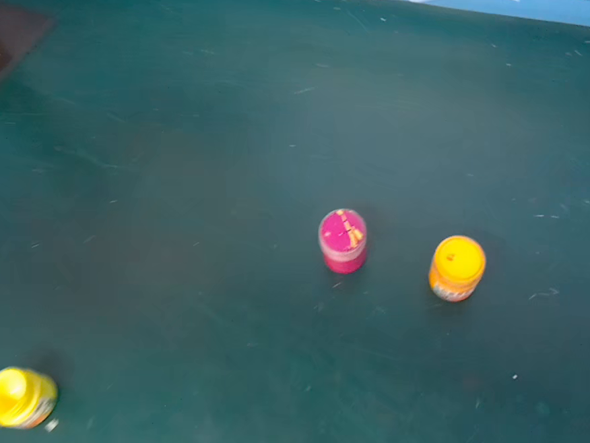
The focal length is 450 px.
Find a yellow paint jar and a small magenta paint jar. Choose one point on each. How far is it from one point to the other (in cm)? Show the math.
Yellow paint jar: pixel (457, 268), depth ≈ 31.1 cm
Small magenta paint jar: pixel (341, 237), depth ≈ 32.7 cm
Difference in the image plane ≈ 8.2 cm
Depth difference = 32.7 - 31.1 = 1.6 cm
Distance = √(difference in the image plane² + depth difference²) = √(8.2² + 1.6²) = 8.4 cm
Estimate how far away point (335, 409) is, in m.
0.309
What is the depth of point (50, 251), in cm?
39.0
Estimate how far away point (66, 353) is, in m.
0.348
